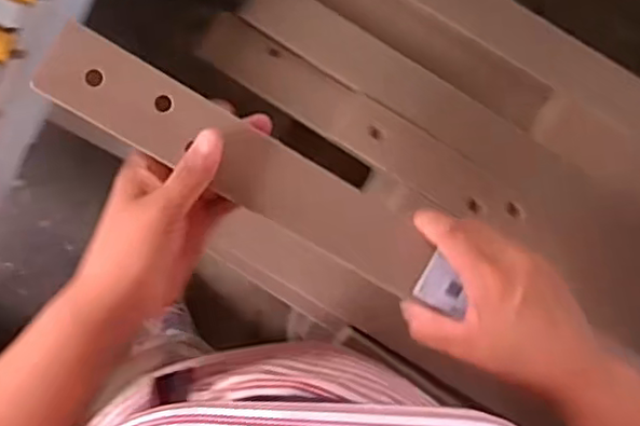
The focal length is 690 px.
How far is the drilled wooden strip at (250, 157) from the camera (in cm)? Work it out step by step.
Edge pixels: (47, 52), (463, 295)
Real size: about 32.5 cm
Size in the image = sqrt((463 - 47)^2 + (295 - 52)^2) = 482 px
Distance from the camera = focal length * real size / size in the image = 690 * 32.5 / 482 = 46.5 cm
